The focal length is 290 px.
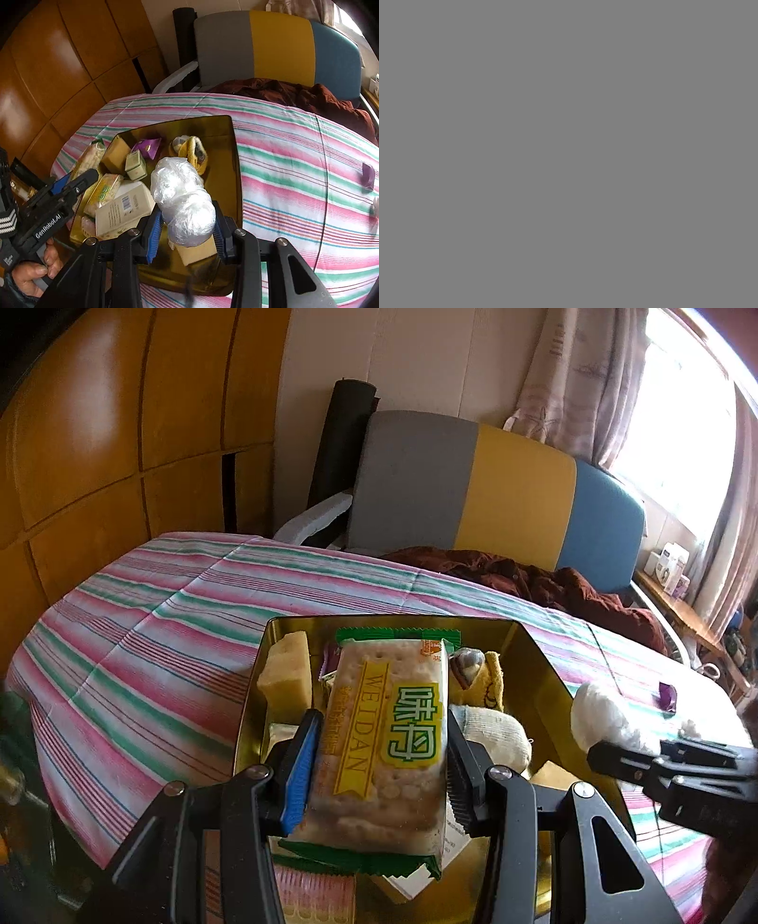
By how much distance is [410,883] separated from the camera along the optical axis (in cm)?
10.4

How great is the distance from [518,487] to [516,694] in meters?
0.822

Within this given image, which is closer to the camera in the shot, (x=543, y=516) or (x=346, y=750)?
(x=346, y=750)

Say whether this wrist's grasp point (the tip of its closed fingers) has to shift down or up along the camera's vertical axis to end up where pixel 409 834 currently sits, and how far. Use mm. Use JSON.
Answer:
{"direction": "down", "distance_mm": 24}

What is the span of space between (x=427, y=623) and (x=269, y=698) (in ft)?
0.577

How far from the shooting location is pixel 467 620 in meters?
0.303

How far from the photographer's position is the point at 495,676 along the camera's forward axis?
0.241m

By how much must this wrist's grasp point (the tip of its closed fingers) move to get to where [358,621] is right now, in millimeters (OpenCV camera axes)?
(-18, -52, 158)

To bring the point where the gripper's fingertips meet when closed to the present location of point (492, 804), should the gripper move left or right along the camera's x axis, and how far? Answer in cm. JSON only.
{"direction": "right", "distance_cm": 3.3}

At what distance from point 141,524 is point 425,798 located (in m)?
0.926

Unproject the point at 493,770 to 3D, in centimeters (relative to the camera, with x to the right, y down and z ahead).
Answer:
(3.5, 3.9, 7.6)

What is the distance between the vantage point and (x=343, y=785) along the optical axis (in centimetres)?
8.6

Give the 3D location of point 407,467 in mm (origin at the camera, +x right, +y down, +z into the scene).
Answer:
(103, -577, 854)

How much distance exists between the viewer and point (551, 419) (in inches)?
28.85

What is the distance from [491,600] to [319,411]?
1170 millimetres

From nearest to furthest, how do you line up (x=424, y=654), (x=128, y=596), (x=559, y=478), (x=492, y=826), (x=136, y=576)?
(x=492, y=826)
(x=424, y=654)
(x=128, y=596)
(x=136, y=576)
(x=559, y=478)

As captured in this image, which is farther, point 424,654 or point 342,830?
point 424,654

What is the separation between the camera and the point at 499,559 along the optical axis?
2.164 feet

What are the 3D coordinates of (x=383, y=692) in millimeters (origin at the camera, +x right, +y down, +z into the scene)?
(2, 21, 111)

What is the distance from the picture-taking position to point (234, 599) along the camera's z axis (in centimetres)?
37.2

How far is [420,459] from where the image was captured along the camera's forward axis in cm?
83.4

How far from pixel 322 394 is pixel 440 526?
82.9 centimetres

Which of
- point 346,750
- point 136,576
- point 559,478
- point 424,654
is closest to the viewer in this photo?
point 346,750

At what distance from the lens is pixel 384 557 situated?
2.504 ft

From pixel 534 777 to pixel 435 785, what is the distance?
0.144 m

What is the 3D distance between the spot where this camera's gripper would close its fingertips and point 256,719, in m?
0.117

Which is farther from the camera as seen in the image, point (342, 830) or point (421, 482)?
point (421, 482)
